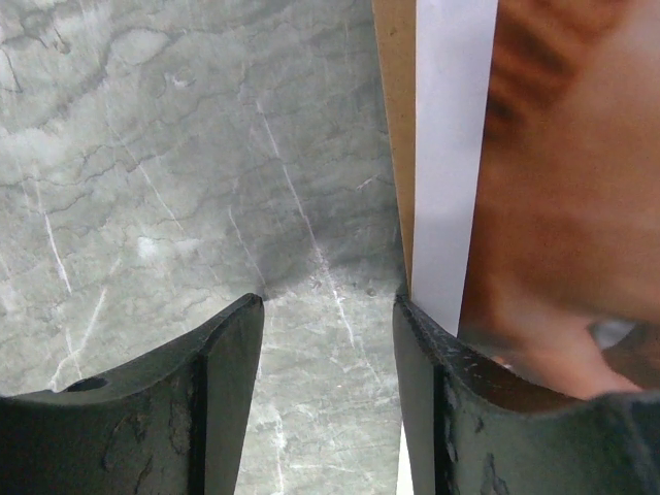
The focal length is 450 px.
The actual distance between the surface at (13, 390) and the surface at (601, 354) is close to 239 mm.
In camera coordinates, the surface at (601, 354) has a depth of 143 mm.
The distance from the camera to the surface at (189, 410) is 78 mm.
The surface at (13, 390) sits 200 mm from the camera.
